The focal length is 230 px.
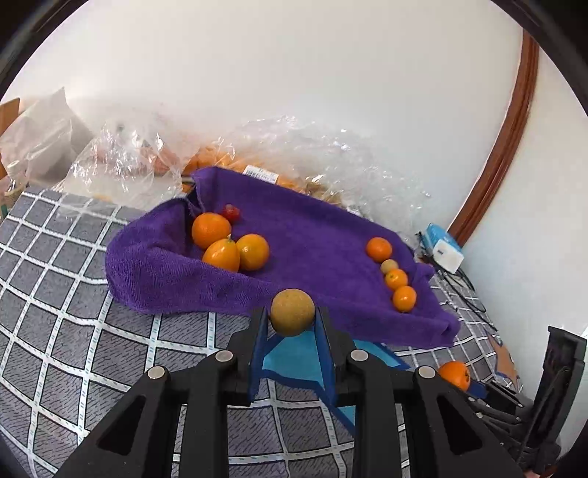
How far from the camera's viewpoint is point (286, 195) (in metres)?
0.32

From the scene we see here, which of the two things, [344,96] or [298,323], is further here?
[344,96]

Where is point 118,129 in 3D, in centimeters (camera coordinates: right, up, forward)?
(-24.6, 17.9, 21.5)

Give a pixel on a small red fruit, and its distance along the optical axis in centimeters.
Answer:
(232,212), 24.8 centimeters

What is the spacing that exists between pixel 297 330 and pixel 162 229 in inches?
5.04

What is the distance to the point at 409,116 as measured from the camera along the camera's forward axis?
1.290 ft

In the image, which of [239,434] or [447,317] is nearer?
[239,434]

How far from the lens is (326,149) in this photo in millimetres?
402

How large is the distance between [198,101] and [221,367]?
0.46 metres

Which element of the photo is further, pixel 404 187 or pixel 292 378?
pixel 404 187

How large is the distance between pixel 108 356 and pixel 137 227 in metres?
0.10

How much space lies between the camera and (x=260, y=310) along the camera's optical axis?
110mm

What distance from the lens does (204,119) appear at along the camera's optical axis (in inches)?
14.27

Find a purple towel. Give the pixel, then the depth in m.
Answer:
(294, 250), 0.265 m

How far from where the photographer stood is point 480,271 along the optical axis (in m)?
0.50

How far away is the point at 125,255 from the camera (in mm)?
123

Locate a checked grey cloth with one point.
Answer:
[74, 313]

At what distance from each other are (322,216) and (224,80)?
0.32 meters

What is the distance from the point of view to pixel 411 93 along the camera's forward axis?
0.36m

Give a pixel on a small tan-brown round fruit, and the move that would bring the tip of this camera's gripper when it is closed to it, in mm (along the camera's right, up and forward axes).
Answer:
(292, 311), offset (1, 6, -20)

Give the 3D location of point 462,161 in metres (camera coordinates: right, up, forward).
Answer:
(0.492, 0.268, 0.466)
